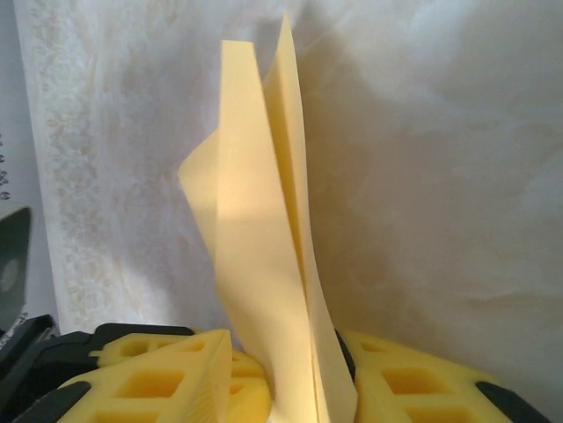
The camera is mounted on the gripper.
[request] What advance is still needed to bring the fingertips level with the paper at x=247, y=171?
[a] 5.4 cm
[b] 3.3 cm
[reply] b
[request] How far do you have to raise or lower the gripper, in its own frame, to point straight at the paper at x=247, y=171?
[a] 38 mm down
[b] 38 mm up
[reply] b
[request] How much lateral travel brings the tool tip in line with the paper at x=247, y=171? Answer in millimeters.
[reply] 11 mm left
